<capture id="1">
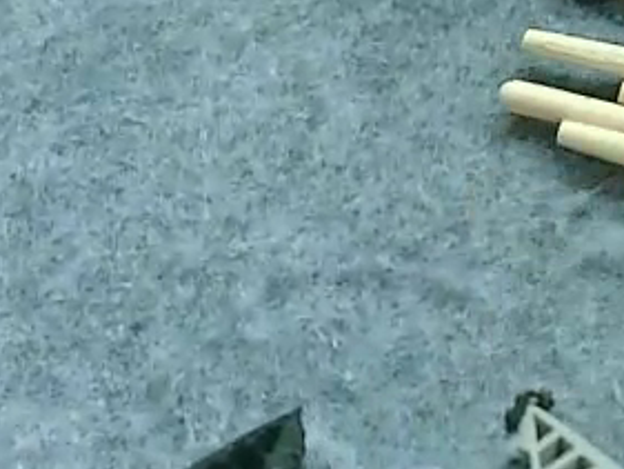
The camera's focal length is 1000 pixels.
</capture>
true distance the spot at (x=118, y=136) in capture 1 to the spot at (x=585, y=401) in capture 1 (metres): 0.10
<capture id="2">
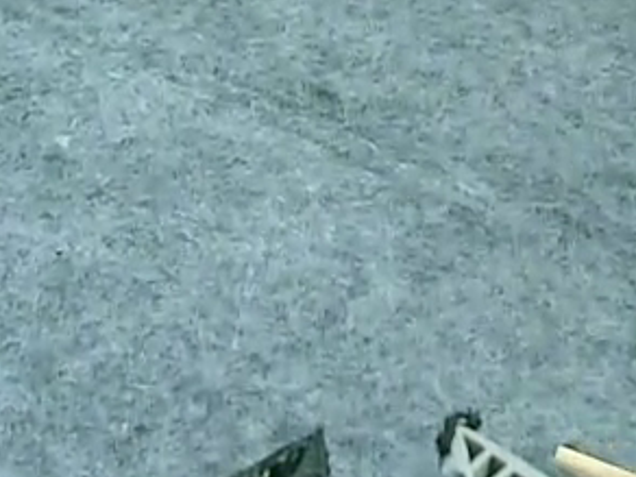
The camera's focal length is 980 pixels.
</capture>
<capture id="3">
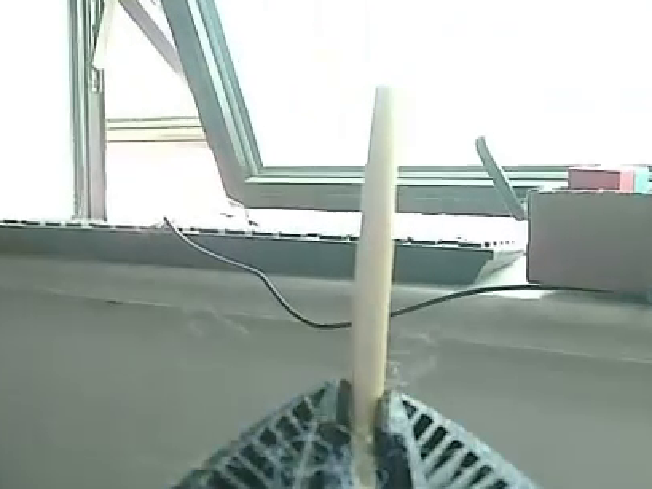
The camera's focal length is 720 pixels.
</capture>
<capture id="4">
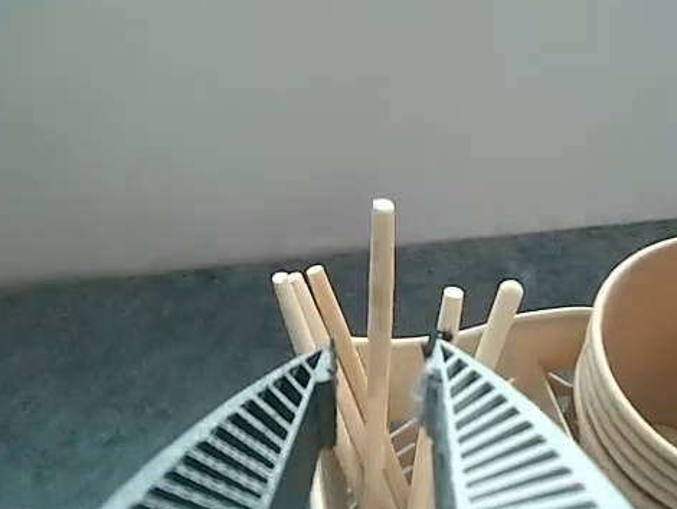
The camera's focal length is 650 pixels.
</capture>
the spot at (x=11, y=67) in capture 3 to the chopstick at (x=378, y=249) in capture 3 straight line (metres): 0.66
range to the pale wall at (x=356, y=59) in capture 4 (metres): 0.35
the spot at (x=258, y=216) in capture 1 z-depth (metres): 0.19
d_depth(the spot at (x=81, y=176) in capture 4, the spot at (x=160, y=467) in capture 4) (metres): 0.29
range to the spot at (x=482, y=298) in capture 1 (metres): 0.17
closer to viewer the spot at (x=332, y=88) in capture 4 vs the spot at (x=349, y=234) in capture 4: spot at (x=332, y=88) in capture 4
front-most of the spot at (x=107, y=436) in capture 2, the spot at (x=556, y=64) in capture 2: spot at (x=107, y=436) in capture 2
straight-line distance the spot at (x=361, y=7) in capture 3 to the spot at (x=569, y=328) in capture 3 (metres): 0.53
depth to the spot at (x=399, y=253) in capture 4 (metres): 0.44
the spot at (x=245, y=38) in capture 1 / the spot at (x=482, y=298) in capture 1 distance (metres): 0.07
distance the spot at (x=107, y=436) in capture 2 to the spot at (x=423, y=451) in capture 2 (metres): 0.06
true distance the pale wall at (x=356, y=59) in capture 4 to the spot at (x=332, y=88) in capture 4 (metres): 0.02
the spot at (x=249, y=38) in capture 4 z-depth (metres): 0.33
